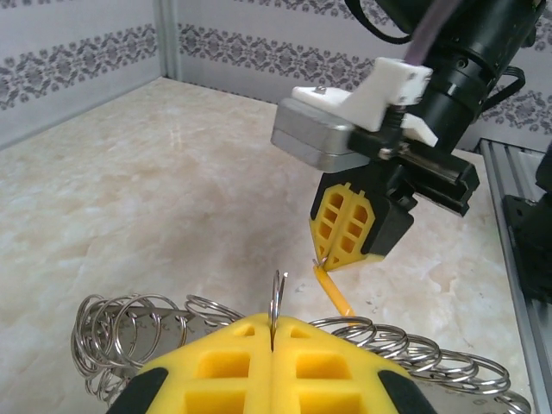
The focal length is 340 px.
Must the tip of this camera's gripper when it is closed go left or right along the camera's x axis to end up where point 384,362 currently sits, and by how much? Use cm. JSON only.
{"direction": "right", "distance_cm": 2.2}

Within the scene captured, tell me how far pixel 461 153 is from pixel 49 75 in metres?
0.753

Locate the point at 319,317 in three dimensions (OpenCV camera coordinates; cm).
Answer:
(4.8, 10.4, 32.8)

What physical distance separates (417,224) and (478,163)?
25.4 centimetres

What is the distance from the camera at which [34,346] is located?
0.283 m

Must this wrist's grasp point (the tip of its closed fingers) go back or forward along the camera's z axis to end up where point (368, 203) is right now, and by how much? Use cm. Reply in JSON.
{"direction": "forward", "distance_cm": 11.1}

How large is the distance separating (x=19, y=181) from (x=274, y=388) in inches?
20.51

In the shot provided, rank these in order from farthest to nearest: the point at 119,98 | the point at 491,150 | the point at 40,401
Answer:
the point at 119,98
the point at 491,150
the point at 40,401

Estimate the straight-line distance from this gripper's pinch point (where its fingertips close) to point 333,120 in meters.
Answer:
0.098

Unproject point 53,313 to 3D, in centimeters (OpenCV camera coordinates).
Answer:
(-19.8, 9.5, 30.7)

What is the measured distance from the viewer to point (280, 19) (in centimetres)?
70.2

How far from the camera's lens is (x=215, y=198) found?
457mm

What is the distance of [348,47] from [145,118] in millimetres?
425

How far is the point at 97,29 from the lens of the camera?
25.29 inches

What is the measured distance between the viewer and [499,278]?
1.273 feet

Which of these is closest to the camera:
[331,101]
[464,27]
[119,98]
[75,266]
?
[331,101]

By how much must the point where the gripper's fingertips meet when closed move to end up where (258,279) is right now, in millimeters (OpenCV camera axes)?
(-13, 39, 265)

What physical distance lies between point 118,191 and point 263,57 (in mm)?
480

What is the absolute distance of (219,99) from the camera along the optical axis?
2.367 ft

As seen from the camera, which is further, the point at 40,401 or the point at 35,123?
the point at 35,123

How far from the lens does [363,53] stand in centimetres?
67.5

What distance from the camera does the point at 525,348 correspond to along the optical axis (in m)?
0.321

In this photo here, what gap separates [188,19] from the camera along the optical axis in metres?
0.779

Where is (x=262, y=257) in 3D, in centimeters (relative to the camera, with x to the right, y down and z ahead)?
(-0.9, 5.4, 38.3)

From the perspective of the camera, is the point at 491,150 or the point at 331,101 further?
the point at 491,150

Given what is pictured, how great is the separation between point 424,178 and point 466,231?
12.13 inches

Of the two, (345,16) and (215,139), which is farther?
(345,16)
